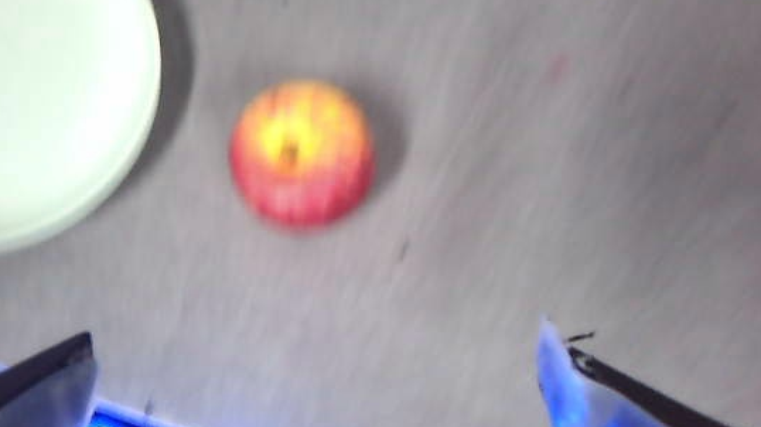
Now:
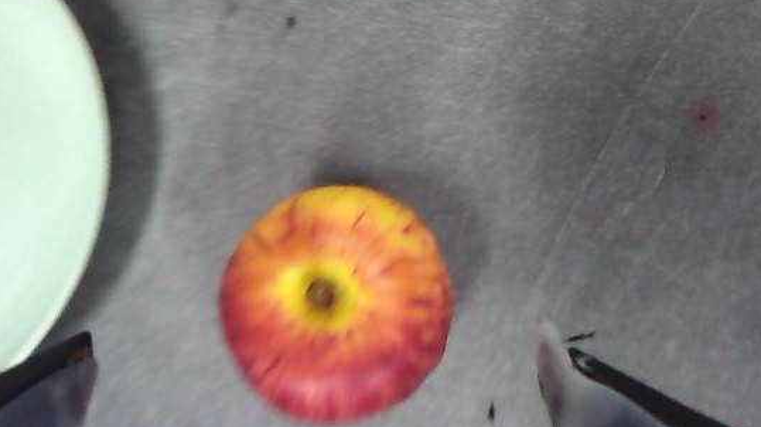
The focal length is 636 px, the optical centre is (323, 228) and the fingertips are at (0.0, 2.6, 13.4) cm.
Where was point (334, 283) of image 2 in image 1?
[298, 140]
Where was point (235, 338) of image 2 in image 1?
[236, 167]
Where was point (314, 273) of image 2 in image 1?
[286, 133]
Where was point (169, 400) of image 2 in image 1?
[192, 227]
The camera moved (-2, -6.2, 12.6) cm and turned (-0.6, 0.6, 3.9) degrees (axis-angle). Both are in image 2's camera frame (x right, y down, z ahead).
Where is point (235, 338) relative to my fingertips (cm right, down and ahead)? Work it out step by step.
In image 1: (236, 167)
Lens distortion: small
Without the rotation = (236, 167) rotated by (0.6, -0.6, -3.9) degrees = (225, 166)
Parallax in y = 166 − 338 = -172 px
Pixels from centre = 166 − 228 = -62 px
Depth = (focal length × move down − pixels from centre × move ahead) ÷ parallax = (636 × (-6.2) − (-62) × 12.6) ÷ (-172) = (-3943.2 − (-781.2)) ÷ (-172) = -3162 ÷ (-172) = 18.4 cm
Right of the camera = (x − centre x) × depth ÷ focal length = (235 − 323) × 18.4 ÷ 636 = -2.5 cm
Down from the camera = (y − centre y) × depth ÷ focal length = (338 − 228) × 18.4 ÷ 636 = 3.2 cm
Offset = (right, down, depth) − fingertips = (-2.5, 3.2, 18.4) − (0.0, 2.6, 13.4) = (-2.5, 0.6, 5.0) cm
If I closed now, would that point be between the fingertips? no
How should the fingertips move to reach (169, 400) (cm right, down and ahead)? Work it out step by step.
In image 1: (192, 227)
Lens distortion: small
Without the rotation = (192, 227) rotated by (0.6, -0.6, -3.9) degrees = (185, 229)
Parallax in y = 229 − 400 = -171 px
Pixels from centre = 229 − 228 = 1 px
Depth = (focal length × move down − pixels from centre × move ahead) ÷ parallax = (636 × (-6.2) − 1 × 12.6) ÷ (-171) = (-3943.2 − 12.6) ÷ (-171) = -3955.8 ÷ (-171) = 23.1 cm
Right of the camera = (x − centre x) × depth ÷ focal length = (169 − 323) × 23.1 ÷ 636 = -5.6 cm
Down from the camera = (y − centre y) × depth ÷ focal length = (400 − 228) × 23.1 ÷ 636 = 6.2 cm
Offset = (right, down, depth) − fingertips = (-5.6, 6.2, 23.1) − (0.0, 2.6, 13.4) = (-5.6, 3.6, 9.7) cm
If I closed now, would that point be between the fingertips? no
